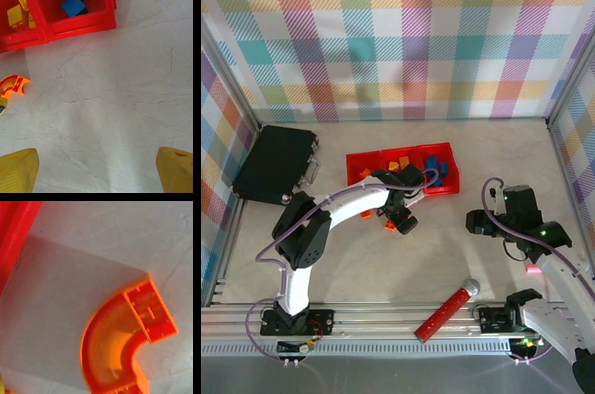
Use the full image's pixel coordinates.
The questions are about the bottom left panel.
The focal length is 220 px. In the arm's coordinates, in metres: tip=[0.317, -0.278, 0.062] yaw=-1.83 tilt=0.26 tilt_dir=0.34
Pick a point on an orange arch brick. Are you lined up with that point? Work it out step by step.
Orange arch brick: at (101, 349)
Where the gripper would land: (113, 350)
Offset right in the picture ≈ -0.006 m
Offset up in the picture ≈ -0.001 m
Picture right, in the arm's axes = (cos(yaw), sin(yaw)) = (cos(-1.83), sin(-1.83)) = (-0.256, -0.967)
Picture up, in the arm's axes = (-sin(yaw), cos(yaw)) = (0.967, -0.256)
Move = offset right · picture right + offset up · picture up = -0.006 · (-0.256, -0.967) + (-0.001) · (0.967, -0.256) = (0.001, 0.006) m
Target = tip + move = (0.317, -0.278) + (0.001, 0.006) = (0.318, -0.272) m
Distance to move = √(0.001² + 0.006²) = 0.006 m
Lined up (within 0.02 m)? 0.006 < 0.02, so yes
